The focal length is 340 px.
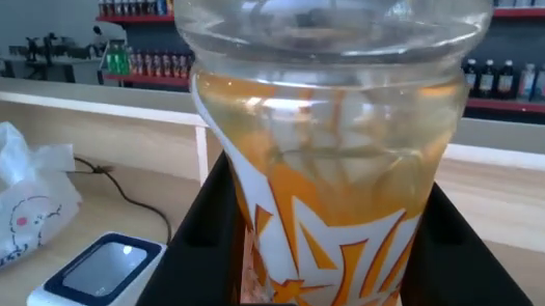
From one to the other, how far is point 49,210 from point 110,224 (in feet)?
0.27

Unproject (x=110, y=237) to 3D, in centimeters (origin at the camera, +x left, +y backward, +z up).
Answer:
(17.2, -36.6, -9.0)

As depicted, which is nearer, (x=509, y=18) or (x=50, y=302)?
(x=50, y=302)

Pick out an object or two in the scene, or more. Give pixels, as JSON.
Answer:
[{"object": "label", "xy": [332, 271]}]

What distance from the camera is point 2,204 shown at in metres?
0.46

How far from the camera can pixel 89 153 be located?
0.77 meters

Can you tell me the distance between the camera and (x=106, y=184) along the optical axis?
65.8cm

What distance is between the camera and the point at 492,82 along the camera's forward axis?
4.881ft

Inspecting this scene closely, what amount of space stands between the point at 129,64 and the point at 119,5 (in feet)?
1.21

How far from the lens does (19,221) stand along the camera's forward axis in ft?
1.52

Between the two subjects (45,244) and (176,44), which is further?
(176,44)

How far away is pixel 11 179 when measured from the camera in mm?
509

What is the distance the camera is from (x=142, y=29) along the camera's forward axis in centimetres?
242.9

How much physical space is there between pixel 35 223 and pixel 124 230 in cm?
11.1

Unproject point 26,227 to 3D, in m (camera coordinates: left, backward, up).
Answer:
(0.329, -0.464, -0.100)

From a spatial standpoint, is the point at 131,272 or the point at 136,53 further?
the point at 136,53

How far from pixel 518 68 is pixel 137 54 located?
85.60 inches

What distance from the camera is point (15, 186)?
0.48m
